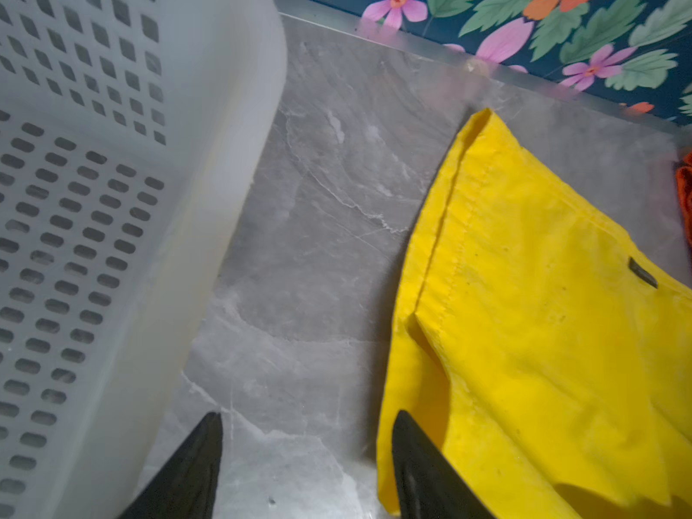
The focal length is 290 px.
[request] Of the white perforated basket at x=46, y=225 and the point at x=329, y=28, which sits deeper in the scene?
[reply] the point at x=329, y=28
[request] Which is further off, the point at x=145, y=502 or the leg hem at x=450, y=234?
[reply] the leg hem at x=450, y=234
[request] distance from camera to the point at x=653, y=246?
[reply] approximately 36.7 centimeters
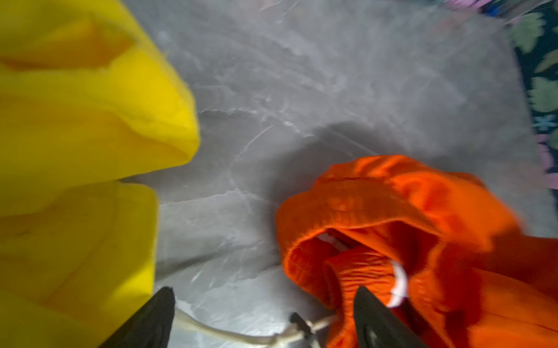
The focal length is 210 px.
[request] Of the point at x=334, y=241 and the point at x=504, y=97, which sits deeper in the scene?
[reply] the point at x=504, y=97
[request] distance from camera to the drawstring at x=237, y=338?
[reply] approximately 18.5 centimeters
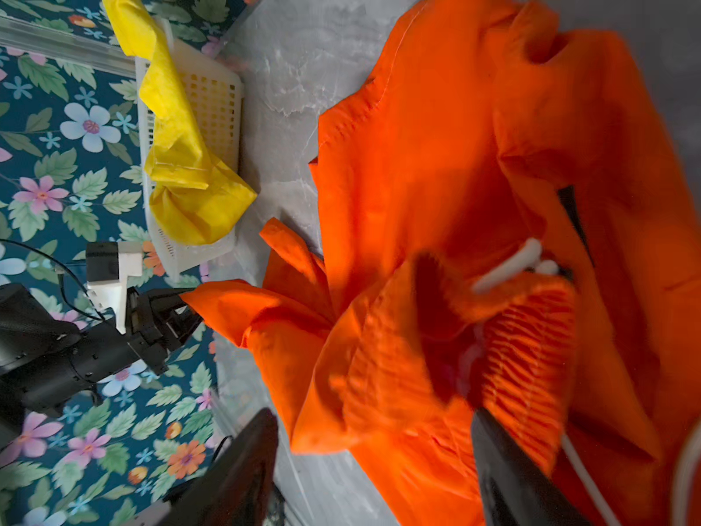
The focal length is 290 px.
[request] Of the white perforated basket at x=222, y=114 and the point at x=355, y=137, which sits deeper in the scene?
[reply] the white perforated basket at x=222, y=114
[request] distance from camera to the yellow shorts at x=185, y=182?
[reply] approximately 38.3 centimeters
